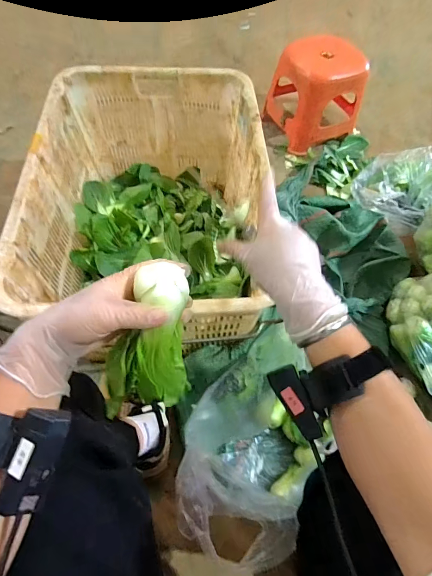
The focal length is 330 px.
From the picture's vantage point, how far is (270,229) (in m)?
0.345

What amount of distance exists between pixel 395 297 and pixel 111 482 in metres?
0.786

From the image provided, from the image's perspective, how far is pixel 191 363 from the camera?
691 millimetres

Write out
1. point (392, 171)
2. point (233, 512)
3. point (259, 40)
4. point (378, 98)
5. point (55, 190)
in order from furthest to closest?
1. point (259, 40)
2. point (378, 98)
3. point (392, 171)
4. point (55, 190)
5. point (233, 512)

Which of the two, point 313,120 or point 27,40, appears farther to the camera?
point 27,40

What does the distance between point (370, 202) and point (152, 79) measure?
0.720 metres

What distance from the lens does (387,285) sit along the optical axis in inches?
37.13

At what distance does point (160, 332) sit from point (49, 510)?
0.652 feet

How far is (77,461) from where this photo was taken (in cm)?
34.5

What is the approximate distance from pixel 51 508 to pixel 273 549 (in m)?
0.367

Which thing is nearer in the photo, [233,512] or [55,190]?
[233,512]

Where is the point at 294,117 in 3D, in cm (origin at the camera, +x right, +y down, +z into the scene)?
(27.2, -59.3, 114.2)

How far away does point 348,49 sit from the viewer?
107.4cm

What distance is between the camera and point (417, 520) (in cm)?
23.7

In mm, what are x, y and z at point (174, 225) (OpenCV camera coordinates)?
(-104, -155, 820)

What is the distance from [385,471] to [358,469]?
1.00 inches

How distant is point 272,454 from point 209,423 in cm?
15.4

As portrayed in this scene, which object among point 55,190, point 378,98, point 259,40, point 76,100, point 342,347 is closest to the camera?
point 342,347

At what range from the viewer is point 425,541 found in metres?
0.232

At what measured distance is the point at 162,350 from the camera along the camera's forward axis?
0.330m

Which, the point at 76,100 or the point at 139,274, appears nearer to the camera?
the point at 139,274

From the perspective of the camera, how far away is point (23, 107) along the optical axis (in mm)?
1278

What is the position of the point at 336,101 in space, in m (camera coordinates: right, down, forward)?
(0.435, -0.676, 1.191)
